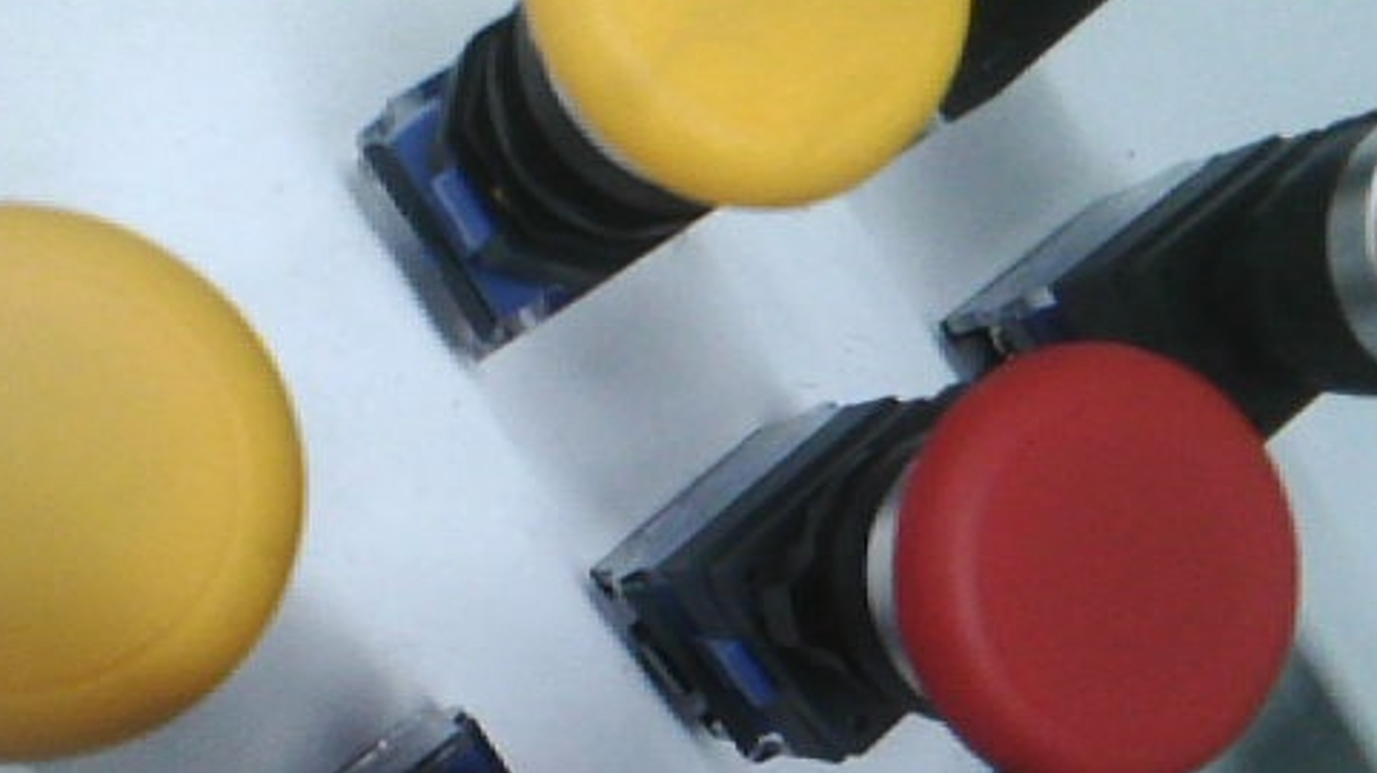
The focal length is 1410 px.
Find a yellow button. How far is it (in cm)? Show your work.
Pixel: (7, 462)
Edge pixels: (8, 207), (8, 757)
Span in the image = 757 - 207 = 550 px
True span ≈ 3.7 cm
Depth = focal length · true span / span in the image = 1410 · 3.7 / 550 = 9.5 cm
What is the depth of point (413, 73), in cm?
18.0
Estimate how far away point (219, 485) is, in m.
0.098
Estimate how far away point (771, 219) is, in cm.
19.3
